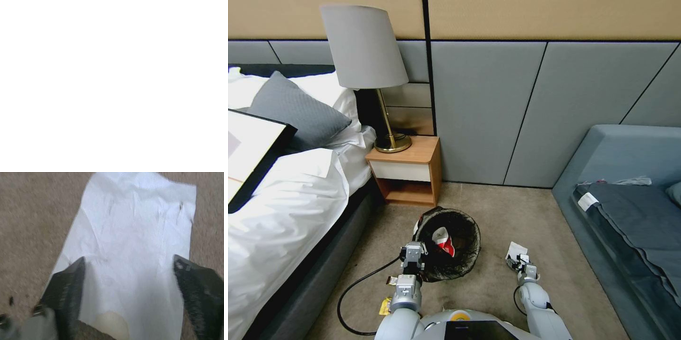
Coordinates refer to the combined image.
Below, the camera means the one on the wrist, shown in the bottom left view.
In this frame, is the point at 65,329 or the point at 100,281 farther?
the point at 100,281

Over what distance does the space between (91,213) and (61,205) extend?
0.115ft

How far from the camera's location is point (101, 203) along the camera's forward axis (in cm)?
16.7

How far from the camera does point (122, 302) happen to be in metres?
0.139

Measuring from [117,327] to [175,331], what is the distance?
1.72 inches

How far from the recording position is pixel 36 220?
0.175m

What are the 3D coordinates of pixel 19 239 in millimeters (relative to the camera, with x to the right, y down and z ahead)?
(-88, -12, 167)

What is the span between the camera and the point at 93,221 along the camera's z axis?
163 mm

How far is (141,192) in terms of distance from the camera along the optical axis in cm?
16.8

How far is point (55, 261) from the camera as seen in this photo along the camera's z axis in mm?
160

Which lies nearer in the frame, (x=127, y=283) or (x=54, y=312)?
(x=54, y=312)

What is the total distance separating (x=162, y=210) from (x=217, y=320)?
0.306 feet

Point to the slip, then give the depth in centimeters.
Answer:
[135, 244], 15.2 centimeters

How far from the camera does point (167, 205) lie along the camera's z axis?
0.161 metres

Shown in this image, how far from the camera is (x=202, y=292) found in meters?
0.093

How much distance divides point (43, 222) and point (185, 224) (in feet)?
0.445

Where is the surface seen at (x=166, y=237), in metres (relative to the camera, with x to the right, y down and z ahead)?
(0.047, -0.012, 0.152)

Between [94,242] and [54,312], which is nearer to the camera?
[54,312]
